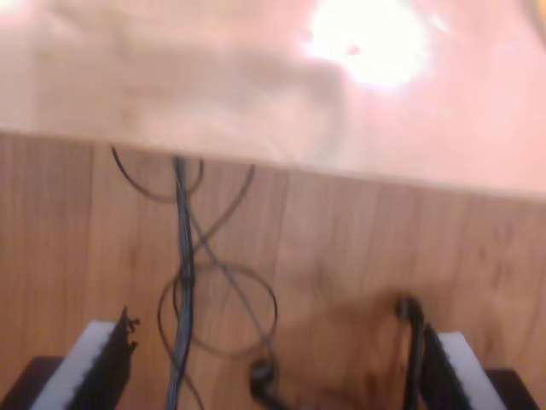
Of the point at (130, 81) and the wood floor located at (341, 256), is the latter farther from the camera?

yep

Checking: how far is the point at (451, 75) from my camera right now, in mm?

around 276 mm

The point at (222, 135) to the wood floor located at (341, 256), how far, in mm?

around 677 mm

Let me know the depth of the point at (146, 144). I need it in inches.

around 11.5 in

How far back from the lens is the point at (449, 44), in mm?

around 273 mm

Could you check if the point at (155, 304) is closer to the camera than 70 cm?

nope

